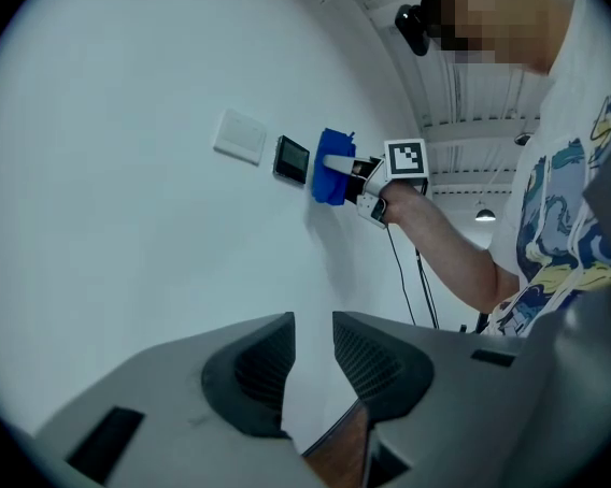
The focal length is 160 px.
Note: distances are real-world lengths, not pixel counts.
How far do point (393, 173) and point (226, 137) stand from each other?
0.927 feet

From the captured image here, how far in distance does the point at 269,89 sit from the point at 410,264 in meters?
1.40

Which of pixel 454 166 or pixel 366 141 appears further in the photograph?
pixel 454 166

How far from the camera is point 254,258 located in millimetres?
294

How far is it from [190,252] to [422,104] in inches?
103.97

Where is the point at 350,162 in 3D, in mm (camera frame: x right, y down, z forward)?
(83, -151, 273)

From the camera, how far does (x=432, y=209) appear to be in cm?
23.0

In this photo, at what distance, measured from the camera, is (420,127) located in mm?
1748

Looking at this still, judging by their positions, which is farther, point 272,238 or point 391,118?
point 391,118

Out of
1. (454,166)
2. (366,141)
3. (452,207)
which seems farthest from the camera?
(452,207)

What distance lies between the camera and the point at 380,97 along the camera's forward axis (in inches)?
30.53

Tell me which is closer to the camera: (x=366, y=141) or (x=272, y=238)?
(x=272, y=238)

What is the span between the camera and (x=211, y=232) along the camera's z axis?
23.8 centimetres

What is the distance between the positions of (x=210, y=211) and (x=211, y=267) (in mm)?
89

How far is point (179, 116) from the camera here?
17.1 centimetres

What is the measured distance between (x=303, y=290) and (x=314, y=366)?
257 millimetres

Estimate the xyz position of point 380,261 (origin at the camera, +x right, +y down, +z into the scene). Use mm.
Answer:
(358, 89, 735)

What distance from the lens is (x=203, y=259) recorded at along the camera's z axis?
232 millimetres

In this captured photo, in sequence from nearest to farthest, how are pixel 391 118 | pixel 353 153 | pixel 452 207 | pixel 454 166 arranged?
pixel 353 153 → pixel 391 118 → pixel 454 166 → pixel 452 207

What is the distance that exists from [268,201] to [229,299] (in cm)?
19.4

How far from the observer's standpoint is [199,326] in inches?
8.90

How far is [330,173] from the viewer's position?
317 millimetres

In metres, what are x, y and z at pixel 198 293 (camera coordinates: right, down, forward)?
(-0.168, 0.080, 0.227)
